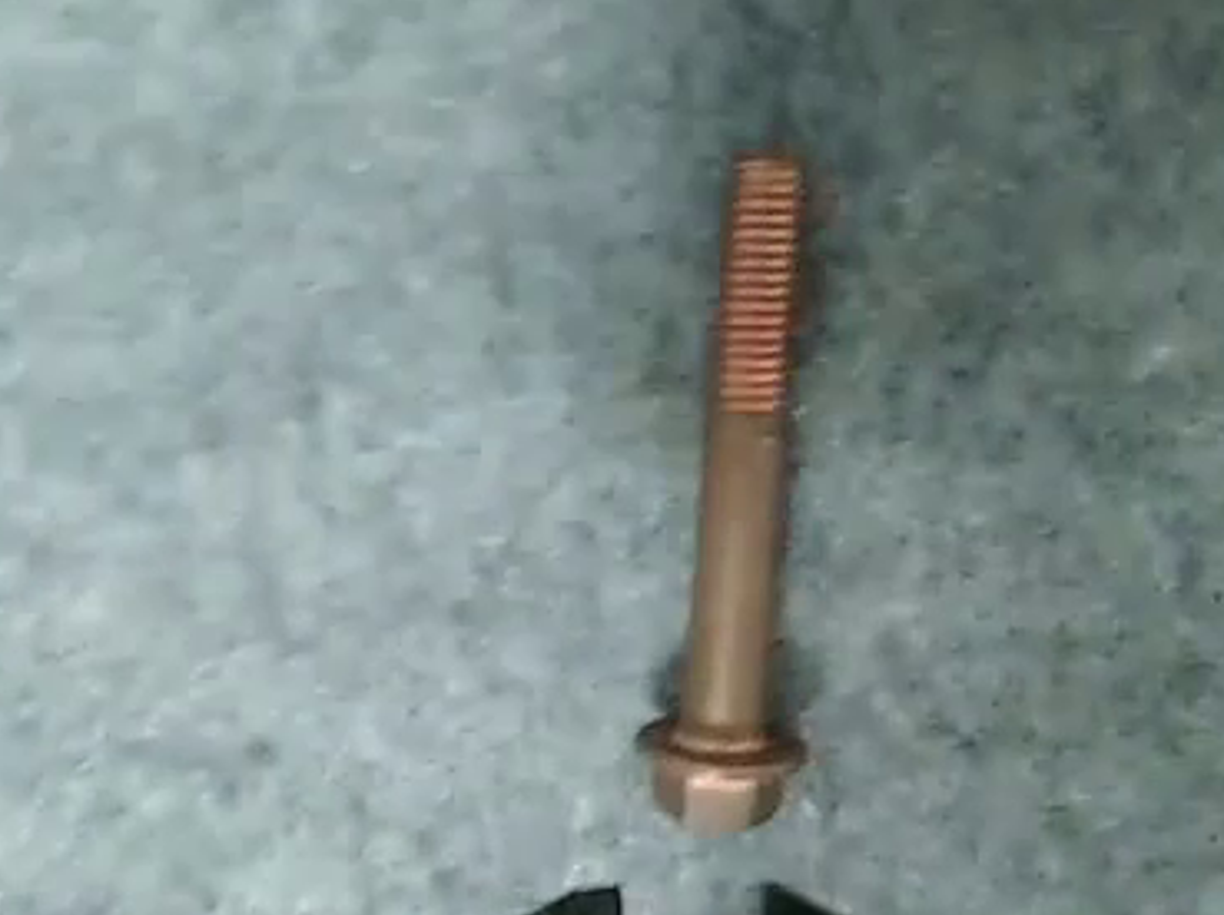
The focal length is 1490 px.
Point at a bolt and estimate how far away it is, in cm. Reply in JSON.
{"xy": [738, 515], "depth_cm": 16.9}
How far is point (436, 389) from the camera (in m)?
0.173
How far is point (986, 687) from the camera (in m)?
0.187
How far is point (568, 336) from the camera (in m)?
0.171
